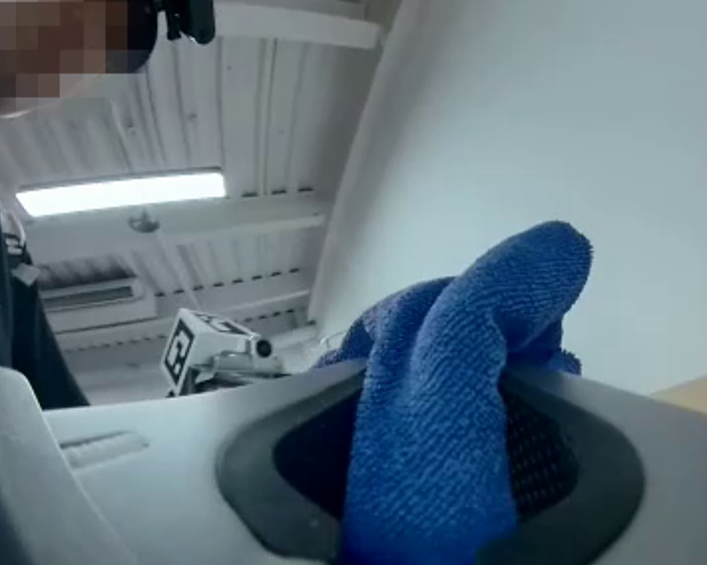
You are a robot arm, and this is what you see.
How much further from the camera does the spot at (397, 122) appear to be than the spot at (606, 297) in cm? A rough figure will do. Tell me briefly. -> About 82 centimetres.
